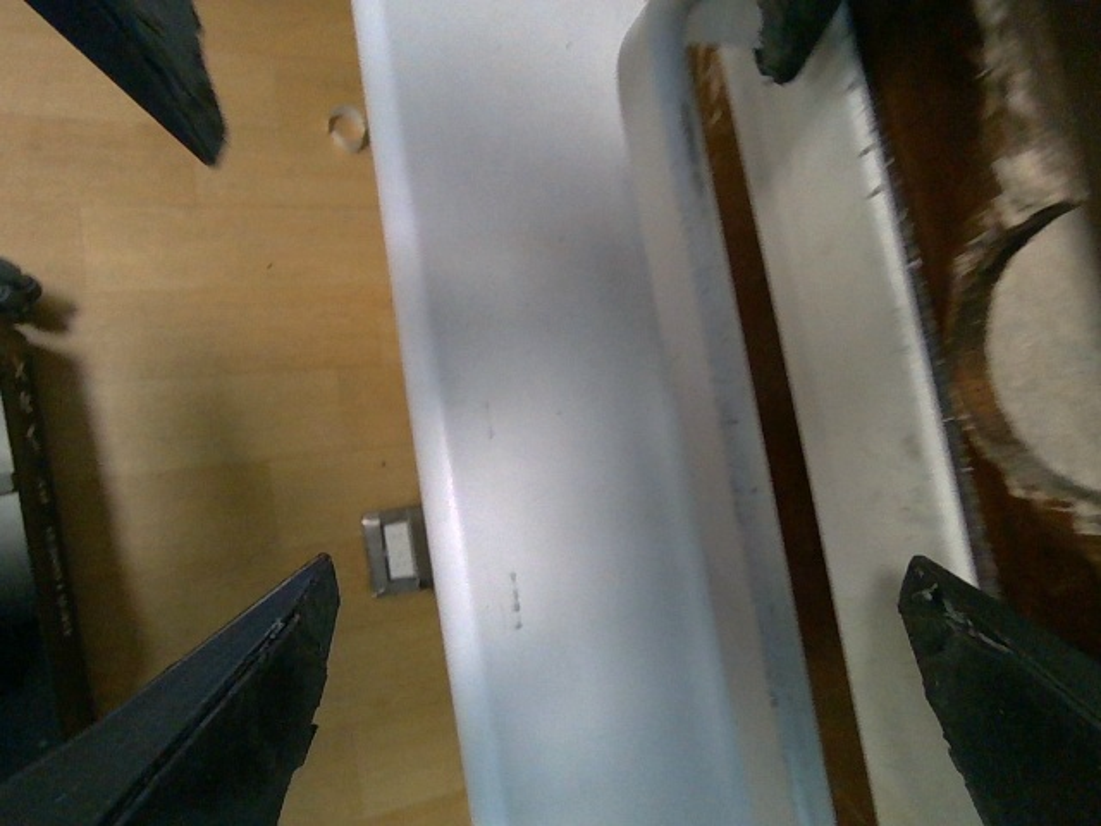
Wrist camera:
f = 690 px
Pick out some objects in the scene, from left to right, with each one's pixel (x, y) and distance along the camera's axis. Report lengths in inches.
white panel: [606, 656]; 10.2 in
white panel: [885, 491]; 4.4 in

